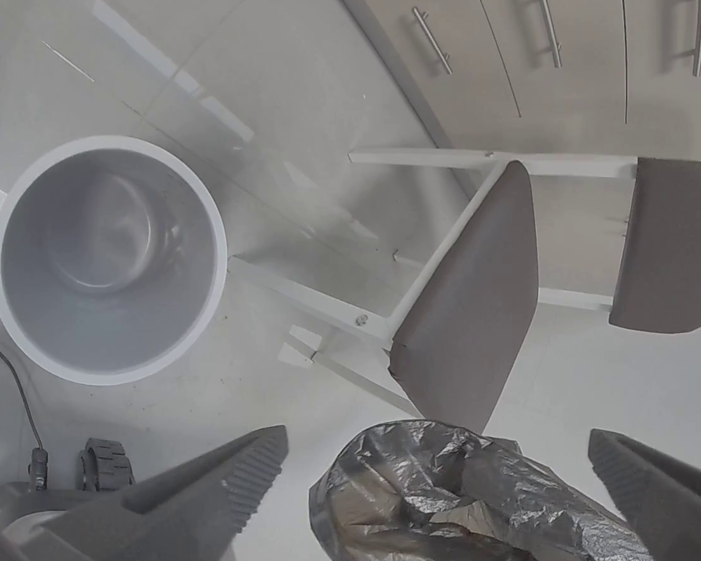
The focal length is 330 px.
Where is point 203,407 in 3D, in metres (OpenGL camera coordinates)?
(-0.313, -0.257, -0.652)

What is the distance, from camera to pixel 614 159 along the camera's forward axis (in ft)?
1.171

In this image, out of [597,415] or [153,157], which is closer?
[153,157]

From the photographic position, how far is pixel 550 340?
1078mm

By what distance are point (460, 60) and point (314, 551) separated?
5.186 feet

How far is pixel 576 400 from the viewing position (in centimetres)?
93.0

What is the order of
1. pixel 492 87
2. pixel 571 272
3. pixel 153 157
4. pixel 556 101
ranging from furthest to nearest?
pixel 571 272
pixel 492 87
pixel 556 101
pixel 153 157

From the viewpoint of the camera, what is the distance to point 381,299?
3.199 feet

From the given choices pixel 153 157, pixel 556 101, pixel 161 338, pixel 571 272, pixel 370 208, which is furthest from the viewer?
pixel 571 272

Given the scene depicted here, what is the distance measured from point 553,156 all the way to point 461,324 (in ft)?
1.009

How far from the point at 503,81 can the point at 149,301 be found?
71.3 centimetres

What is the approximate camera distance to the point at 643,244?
37.8 cm

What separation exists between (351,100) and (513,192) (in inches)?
18.73

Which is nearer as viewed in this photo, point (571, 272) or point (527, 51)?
point (527, 51)

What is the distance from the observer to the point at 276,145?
62.7cm

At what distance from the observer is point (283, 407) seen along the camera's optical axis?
806 millimetres

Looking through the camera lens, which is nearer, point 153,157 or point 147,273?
point 153,157

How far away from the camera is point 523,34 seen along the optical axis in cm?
41.3

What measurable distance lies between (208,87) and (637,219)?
0.725 metres

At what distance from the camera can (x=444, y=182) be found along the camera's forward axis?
1.048m

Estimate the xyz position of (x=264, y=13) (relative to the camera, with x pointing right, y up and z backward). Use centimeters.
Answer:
(-18.5, 48.7, -51.2)

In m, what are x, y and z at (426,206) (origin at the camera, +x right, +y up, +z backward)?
(0.237, 0.239, -1.013)

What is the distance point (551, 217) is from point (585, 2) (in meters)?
0.685
